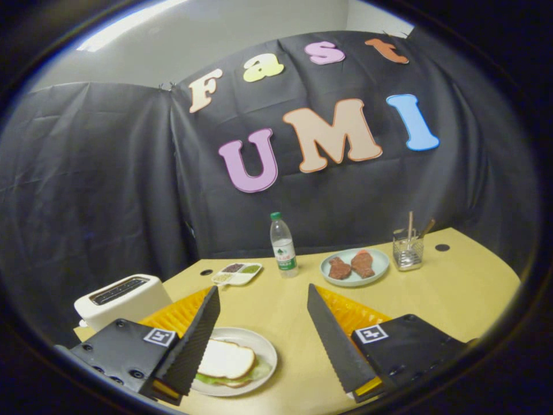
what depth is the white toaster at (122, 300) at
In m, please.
~0.21 meters
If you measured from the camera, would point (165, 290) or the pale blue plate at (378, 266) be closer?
point (165, 290)
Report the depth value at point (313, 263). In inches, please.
~26 inches
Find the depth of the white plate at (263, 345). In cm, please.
~26 centimeters
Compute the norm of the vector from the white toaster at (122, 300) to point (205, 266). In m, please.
~0.59 meters
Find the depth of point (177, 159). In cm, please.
~100 centimeters
